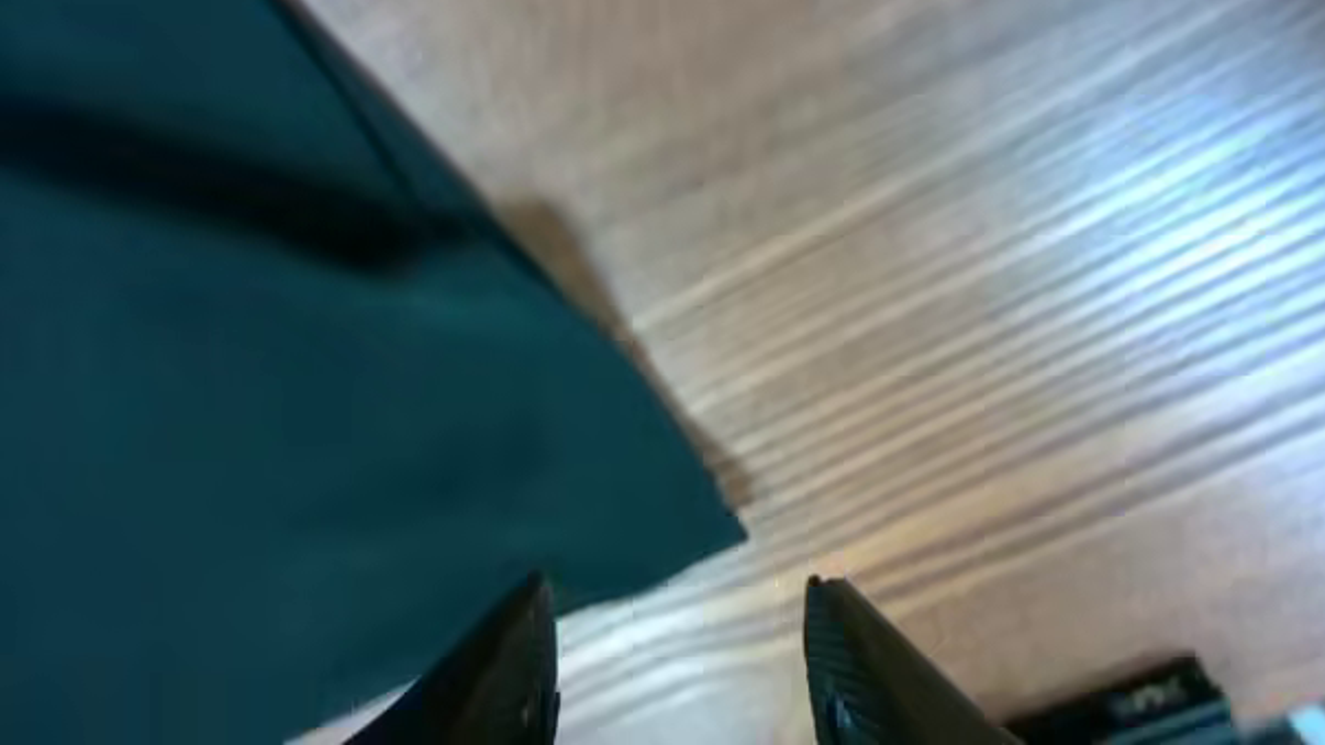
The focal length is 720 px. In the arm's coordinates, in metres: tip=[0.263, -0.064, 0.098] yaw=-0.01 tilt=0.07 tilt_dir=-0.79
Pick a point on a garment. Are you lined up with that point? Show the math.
Garment: at (330, 427)
Where the gripper would land: (679, 290)
Offset right in the image ≈ -0.104 m
Offset up in the image ≈ -0.042 m
Image right, in the arm's axes = (cos(yaw), sin(yaw)) = (cos(-0.01), sin(-0.01)) = (1.000, -0.010)
Image up, in the arm's axes = (-sin(yaw), cos(yaw)) = (0.010, 1.000)
Move = offset right * image right + offset up * image up = -0.104 * (1.000, -0.010) + (-0.042) * (0.010, 1.000) = (-0.104, -0.041) m
New position = tip + move = (0.263, -0.064) + (-0.104, -0.041) = (0.159, -0.105) m
Length of the move = sqrt((-0.104)^2 + (-0.041)^2) = 0.112 m
Lined up (within 0.02 m)? 0.112 >= 0.02, so no
